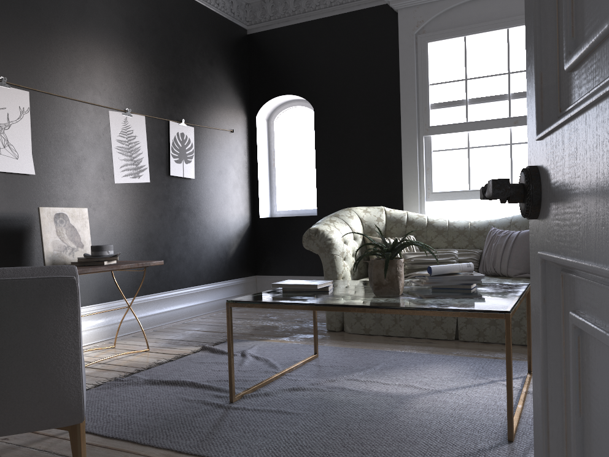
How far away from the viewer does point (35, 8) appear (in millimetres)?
4336

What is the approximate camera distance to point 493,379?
3205 mm

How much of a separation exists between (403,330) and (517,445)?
7.41ft

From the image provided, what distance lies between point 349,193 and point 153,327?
8.98 ft

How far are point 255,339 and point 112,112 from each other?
245 centimetres

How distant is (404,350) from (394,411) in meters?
1.36

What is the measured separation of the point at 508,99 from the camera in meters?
5.64

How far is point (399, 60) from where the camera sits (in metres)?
6.09

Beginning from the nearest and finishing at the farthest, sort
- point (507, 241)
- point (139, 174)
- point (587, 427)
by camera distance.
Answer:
point (587, 427) < point (507, 241) < point (139, 174)

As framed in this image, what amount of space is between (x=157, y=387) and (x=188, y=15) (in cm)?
434

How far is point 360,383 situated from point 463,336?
142 cm

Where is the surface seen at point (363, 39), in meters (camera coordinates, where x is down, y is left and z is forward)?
(-2.21, -0.69, 6.42)

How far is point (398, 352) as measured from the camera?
13.0 ft

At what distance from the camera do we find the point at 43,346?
1906mm

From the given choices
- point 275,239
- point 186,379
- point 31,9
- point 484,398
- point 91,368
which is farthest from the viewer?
point 275,239

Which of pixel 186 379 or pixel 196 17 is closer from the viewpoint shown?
pixel 186 379

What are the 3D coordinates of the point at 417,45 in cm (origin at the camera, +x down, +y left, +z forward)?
(-201, -124, 603)

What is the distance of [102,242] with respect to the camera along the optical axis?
485 centimetres

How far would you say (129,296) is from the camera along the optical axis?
5119 millimetres

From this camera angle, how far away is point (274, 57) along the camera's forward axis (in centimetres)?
696

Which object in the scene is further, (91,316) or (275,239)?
(275,239)

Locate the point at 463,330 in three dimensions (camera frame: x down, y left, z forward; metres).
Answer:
(0.81, -1.26, 4.30)

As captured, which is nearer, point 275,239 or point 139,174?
point 139,174
